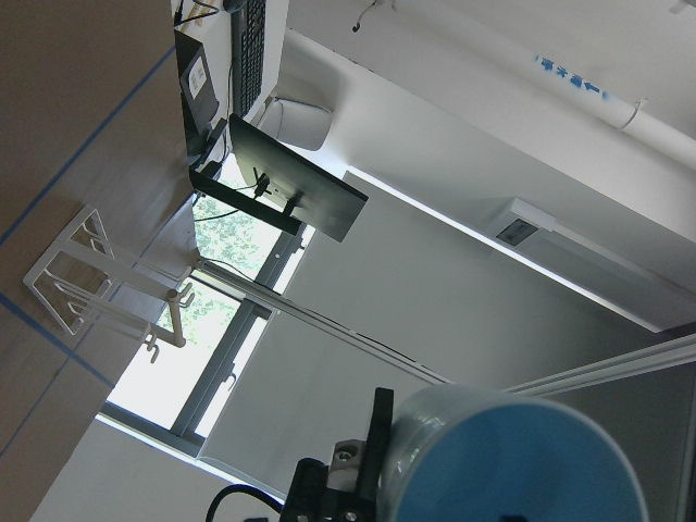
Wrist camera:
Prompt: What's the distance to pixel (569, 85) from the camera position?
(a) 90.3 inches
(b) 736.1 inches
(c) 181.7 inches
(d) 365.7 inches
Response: a

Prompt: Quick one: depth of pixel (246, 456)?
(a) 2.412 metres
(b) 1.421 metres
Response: a

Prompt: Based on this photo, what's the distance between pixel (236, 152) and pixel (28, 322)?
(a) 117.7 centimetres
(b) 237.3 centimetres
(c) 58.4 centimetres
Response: c

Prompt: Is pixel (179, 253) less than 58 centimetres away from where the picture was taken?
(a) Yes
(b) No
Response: b

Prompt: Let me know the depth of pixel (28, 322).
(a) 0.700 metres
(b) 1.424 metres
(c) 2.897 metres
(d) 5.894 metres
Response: a

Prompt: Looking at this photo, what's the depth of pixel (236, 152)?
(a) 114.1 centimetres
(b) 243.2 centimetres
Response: a

